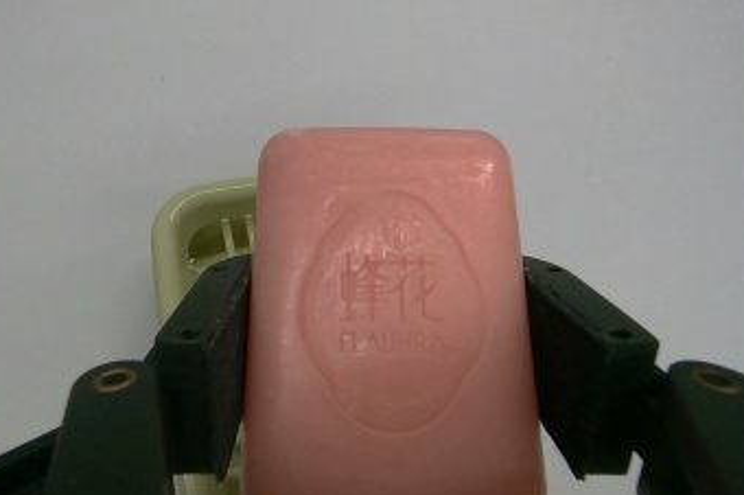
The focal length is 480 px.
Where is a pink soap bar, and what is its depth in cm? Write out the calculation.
Location: (392, 423)
Edge pixels: (250, 327), (526, 327)
Apparent span = 526 - 250 = 276 px
True span ≈ 4.8 cm
Distance = focal length × true span / apparent span = 480 × 4.8 / 276 = 8.3 cm
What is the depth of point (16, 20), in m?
0.239
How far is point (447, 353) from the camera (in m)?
0.079
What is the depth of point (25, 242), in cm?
18.8
